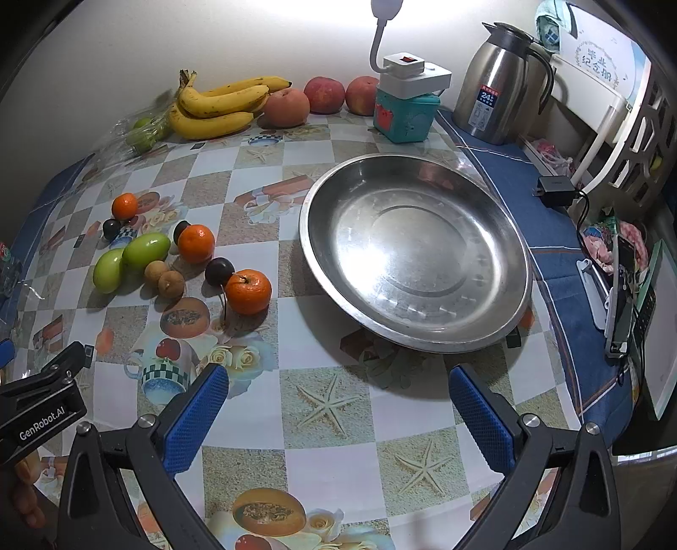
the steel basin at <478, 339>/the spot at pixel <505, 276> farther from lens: The spot at pixel <505, 276>.
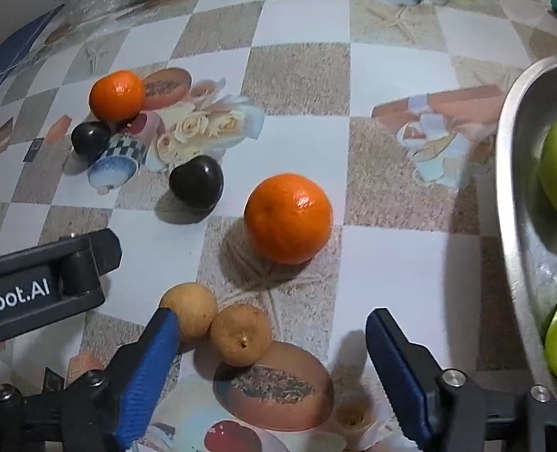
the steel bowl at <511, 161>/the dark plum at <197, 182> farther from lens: The dark plum.
